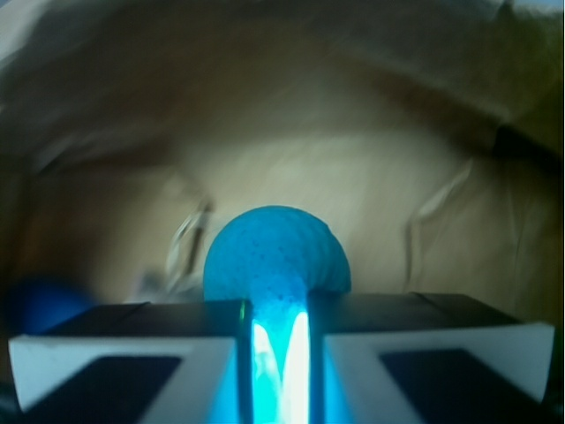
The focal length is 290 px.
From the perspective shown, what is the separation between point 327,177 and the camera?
0.141m

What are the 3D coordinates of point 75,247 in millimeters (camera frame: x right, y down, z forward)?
(-105, 17, 153)

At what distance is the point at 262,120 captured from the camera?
140mm

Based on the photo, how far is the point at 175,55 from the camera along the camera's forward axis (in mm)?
109

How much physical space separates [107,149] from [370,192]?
5.36 inches

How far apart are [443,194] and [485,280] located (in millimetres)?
44

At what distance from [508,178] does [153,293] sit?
177mm

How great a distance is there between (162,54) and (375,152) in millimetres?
101

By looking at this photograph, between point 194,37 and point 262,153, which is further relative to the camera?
point 262,153

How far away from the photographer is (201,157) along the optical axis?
14.9 cm

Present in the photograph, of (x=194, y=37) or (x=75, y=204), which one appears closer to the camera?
(x=194, y=37)

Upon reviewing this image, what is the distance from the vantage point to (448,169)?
0.133 metres

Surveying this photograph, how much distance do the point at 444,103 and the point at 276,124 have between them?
0.078m

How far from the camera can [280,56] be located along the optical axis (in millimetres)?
116

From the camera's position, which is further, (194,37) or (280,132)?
(280,132)

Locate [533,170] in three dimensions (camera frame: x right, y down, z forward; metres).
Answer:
(0.118, -0.020, 0.119)

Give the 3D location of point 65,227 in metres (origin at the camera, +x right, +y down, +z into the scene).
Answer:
(-0.112, 0.006, 0.155)

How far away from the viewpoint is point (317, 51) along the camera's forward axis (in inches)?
4.40

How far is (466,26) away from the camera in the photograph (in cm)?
6.8

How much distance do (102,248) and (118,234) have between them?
1.2 centimetres

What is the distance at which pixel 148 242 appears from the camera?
14.7cm
